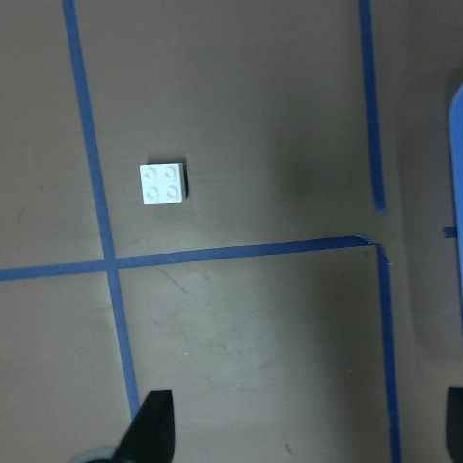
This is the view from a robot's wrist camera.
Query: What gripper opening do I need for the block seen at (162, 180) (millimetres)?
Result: about 35 millimetres
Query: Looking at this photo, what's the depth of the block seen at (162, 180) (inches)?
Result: about 14.2 inches
